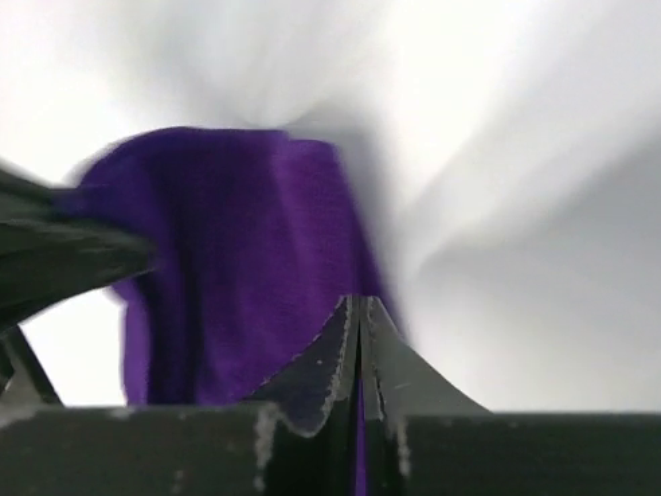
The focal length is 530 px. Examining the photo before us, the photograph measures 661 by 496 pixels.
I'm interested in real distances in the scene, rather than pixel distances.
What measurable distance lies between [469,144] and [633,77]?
0.050 m

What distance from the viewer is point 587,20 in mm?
141

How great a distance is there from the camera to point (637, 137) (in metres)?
0.136

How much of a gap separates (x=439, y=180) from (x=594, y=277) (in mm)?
59

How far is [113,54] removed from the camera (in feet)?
0.880

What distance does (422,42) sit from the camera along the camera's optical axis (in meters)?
0.174

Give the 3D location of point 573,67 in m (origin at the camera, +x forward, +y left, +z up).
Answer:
(0.145, -0.071, 0.053)

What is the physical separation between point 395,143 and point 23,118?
0.879 feet

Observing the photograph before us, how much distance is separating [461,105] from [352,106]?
4.4cm

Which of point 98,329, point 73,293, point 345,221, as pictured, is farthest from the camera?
point 98,329

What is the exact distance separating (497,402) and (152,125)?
207 mm

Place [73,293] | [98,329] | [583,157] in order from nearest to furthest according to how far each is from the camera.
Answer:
[583,157], [73,293], [98,329]

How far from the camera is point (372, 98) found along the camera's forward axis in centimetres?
18.7

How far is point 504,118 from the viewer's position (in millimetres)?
158

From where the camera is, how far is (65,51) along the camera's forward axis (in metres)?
0.295

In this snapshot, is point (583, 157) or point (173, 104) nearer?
point (583, 157)

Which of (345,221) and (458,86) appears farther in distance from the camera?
(345,221)

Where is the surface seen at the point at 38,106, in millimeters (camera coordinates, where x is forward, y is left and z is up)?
(318, 178, 86)

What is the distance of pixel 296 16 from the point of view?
7.96 inches

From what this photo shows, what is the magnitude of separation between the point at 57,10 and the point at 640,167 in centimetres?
31.0

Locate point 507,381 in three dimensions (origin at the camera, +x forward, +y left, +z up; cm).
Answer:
(16.3, -5.9, -4.4)

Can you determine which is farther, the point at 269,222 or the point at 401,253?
the point at 269,222

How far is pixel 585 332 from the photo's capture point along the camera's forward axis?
0.484ft
